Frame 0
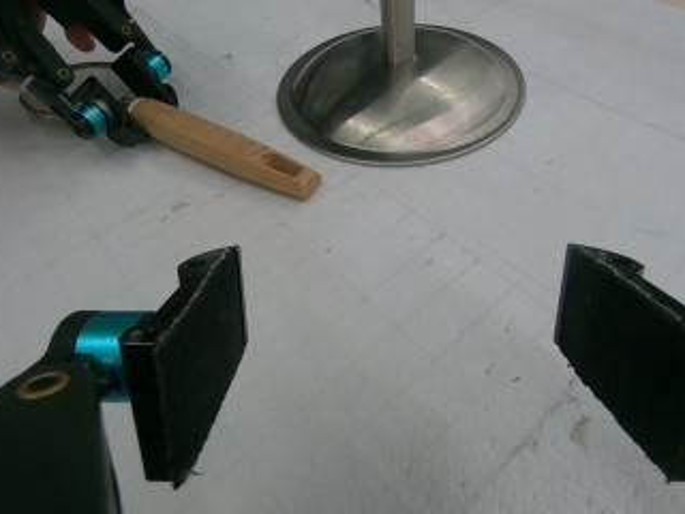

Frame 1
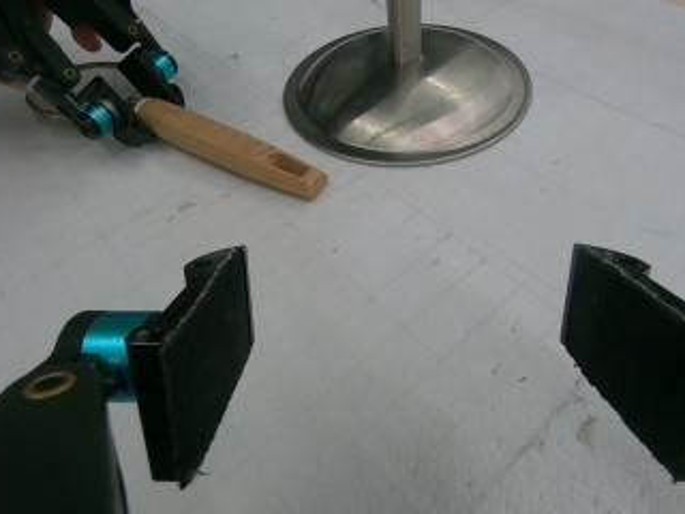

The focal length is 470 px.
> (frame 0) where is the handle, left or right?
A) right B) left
B) left
